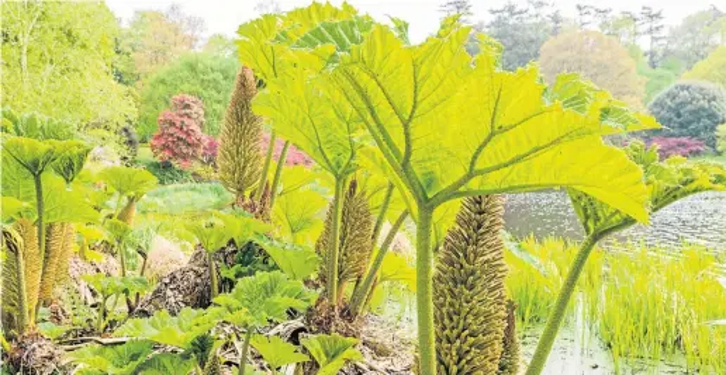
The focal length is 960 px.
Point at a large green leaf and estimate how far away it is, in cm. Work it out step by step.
Position in the image: (459, 121)
Endpoints: (270, 79), (636, 166)
Apparent size = √((636 - 270)² + (166 - 79)²) = 376 px
Real size ≈ 102.9 cm
Depth = focal length × real size / apparent size = 960 × 102.9 / 376 = 262.7 cm
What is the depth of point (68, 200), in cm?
364.8
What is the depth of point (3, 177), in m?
3.74
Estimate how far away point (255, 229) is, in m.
3.57
